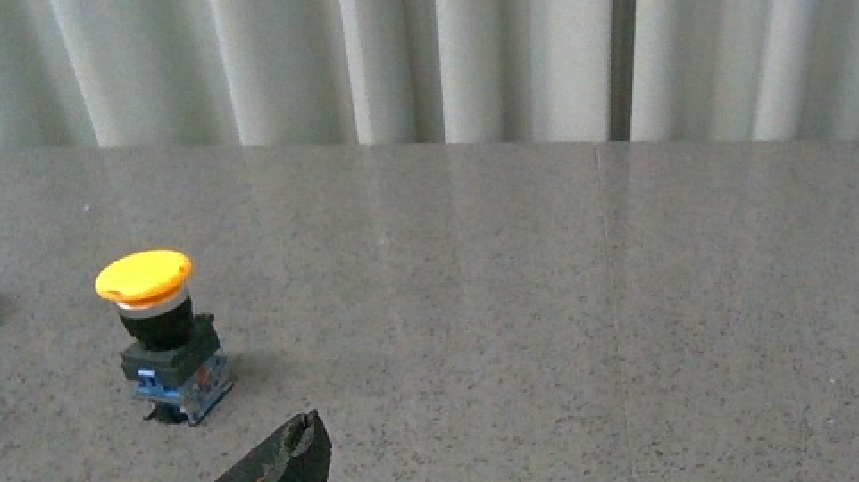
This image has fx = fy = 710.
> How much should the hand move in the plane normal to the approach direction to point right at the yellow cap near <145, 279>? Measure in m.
left by 0.180 metres and down by 0.088 metres
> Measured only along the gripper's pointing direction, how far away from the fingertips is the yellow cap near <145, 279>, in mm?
190 millimetres
